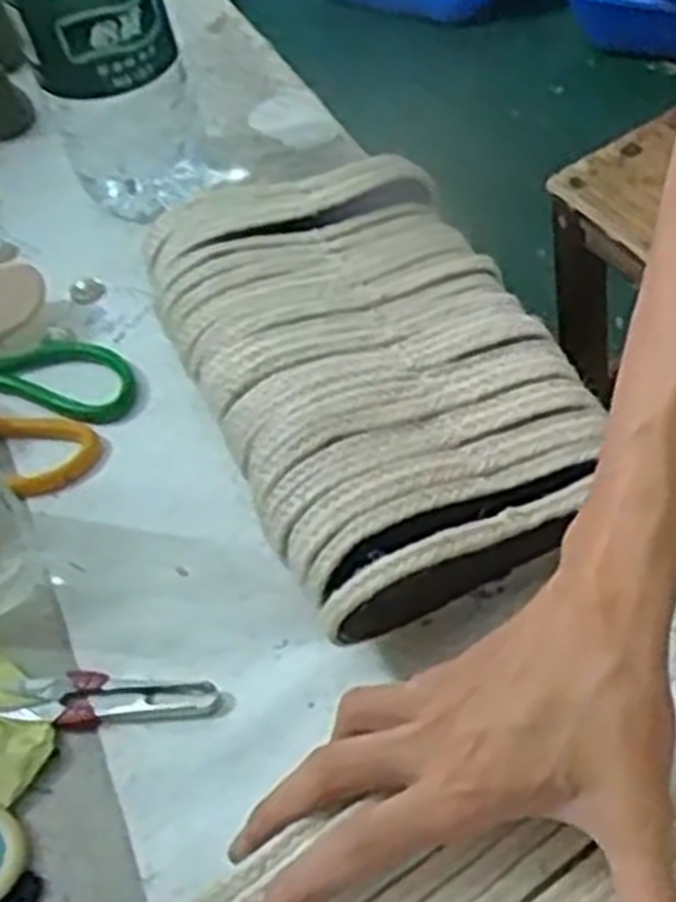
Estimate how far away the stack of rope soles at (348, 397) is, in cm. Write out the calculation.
Endpoints: (237, 184), (448, 605)
True size ≈ 24.8 cm
Size in the image = √((448 - 237)² + (605 - 184)²) = 471 px
Focal length ≈ 1090 px
Distance from the camera = focal length · true size / size in the image = 1090 · 24.8 / 471 = 57.4 cm
